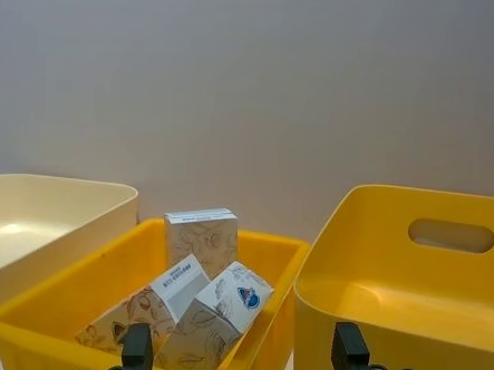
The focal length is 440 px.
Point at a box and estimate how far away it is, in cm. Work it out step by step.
Position in the image: (223, 310)
Edges: (189, 306), (237, 343)
Apparent size = √((237 - 189)² + (343 - 306)²) = 61 px
Real size ≈ 3.4 cm
Distance from the camera = focal length · real size / apparent size = 440 · 3.4 / 61 = 24.5 cm
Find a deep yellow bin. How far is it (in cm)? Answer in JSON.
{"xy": [454, 282], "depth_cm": 45.1}
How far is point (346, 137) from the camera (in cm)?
45.4
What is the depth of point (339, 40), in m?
0.42
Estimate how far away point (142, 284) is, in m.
0.47
